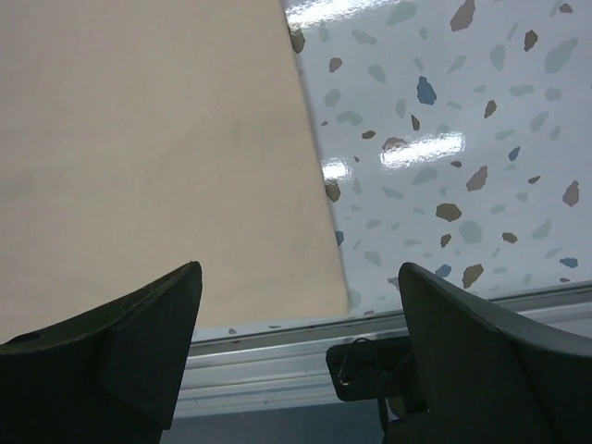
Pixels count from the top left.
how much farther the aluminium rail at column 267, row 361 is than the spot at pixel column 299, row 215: 0.074 metres
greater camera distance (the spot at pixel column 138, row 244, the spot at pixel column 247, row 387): the spot at pixel column 247, row 387
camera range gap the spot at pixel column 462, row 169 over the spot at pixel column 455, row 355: 0.192 metres
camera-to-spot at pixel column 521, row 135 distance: 0.273 metres
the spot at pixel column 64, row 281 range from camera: 0.379 metres
